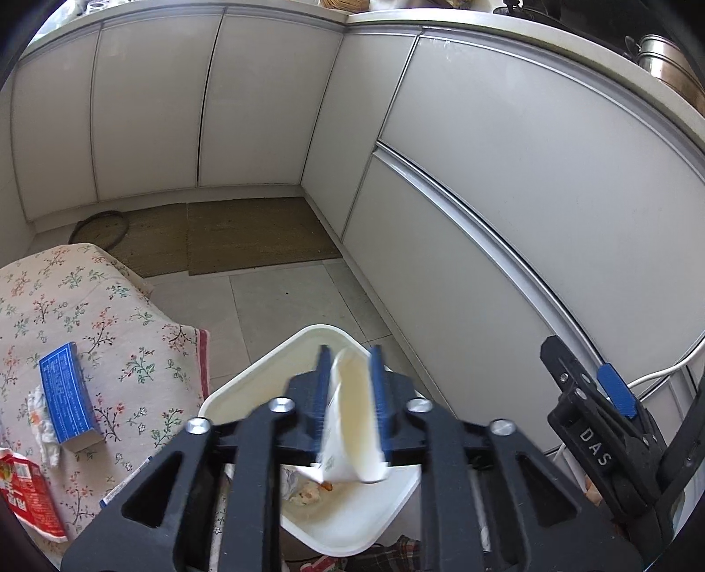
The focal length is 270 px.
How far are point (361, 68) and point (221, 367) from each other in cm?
83.7

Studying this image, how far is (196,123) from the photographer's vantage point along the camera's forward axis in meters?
0.628

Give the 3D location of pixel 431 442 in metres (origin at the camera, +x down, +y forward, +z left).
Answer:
(0.042, 0.063, -0.021)

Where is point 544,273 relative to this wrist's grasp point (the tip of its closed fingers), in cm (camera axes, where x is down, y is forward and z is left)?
(-5.5, 18.3, -27.0)

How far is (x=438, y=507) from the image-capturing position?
0.135 feet

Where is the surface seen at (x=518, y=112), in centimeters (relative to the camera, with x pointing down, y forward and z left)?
(-26.5, 28.9, -25.2)

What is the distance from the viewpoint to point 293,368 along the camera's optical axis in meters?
0.336

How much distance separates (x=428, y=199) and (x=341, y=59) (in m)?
0.612

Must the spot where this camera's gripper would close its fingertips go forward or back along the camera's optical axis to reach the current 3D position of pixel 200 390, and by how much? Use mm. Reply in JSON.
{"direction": "forward", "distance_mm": 144}

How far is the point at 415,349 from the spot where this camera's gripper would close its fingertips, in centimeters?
47.6

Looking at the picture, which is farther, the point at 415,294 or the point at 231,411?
the point at 415,294

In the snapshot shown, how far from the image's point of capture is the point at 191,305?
58.7 centimetres

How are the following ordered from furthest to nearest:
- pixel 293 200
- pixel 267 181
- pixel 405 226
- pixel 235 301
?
pixel 293 200
pixel 267 181
pixel 235 301
pixel 405 226

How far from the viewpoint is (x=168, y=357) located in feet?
0.817

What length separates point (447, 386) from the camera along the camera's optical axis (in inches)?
19.67

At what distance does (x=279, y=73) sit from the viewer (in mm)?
628

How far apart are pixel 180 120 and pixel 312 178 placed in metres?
0.516

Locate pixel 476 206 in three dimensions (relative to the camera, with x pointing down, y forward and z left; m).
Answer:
(-0.133, 0.398, -0.203)

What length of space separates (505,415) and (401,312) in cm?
32.0

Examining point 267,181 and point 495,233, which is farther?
point 267,181

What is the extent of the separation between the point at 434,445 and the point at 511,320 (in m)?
0.379

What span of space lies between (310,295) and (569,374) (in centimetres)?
66.9

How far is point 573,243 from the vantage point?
0.878ft

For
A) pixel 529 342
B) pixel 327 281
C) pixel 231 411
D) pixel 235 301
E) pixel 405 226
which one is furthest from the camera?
pixel 327 281

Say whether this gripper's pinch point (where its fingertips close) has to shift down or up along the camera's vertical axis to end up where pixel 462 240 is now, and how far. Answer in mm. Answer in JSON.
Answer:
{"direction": "up", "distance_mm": 115}

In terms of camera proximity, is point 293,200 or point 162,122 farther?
point 293,200

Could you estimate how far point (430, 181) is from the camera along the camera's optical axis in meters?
0.466
